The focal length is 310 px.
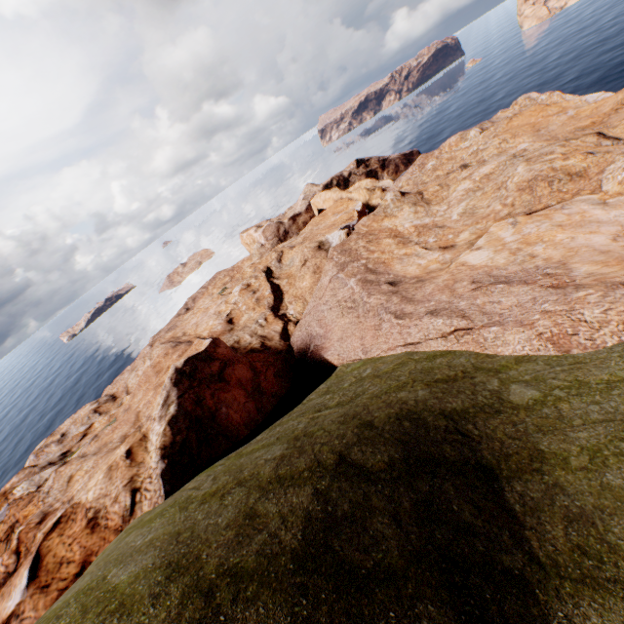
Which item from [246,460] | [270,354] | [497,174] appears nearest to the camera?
[246,460]

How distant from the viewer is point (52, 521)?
1569 centimetres

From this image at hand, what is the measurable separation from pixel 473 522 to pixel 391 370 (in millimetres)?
11686

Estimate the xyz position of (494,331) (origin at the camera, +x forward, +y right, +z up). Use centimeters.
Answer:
(1767, 1035, -113)

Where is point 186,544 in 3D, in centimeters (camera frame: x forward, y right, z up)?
(837, -336, -624)

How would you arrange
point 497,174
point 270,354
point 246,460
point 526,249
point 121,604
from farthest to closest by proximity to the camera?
1. point 497,174
2. point 270,354
3. point 526,249
4. point 246,460
5. point 121,604

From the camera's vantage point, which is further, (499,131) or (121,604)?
(499,131)

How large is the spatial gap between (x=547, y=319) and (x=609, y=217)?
10.2 metres

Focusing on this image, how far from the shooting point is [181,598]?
6.76m

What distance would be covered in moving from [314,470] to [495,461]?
6055 millimetres

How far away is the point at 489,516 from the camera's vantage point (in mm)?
8539

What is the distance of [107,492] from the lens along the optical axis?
1534 centimetres

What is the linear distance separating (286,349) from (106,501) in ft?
66.5

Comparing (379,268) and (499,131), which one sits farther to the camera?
(499,131)

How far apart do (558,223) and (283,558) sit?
85.0 feet

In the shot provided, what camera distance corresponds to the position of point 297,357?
1273 inches

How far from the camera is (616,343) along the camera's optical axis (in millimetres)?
13922

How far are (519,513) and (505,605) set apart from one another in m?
2.60

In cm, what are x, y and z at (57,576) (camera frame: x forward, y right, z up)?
(1338, -1094, -1135)

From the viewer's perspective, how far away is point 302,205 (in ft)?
256

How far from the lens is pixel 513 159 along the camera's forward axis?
106 feet

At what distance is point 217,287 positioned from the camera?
69750mm

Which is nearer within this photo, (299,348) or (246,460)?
(246,460)
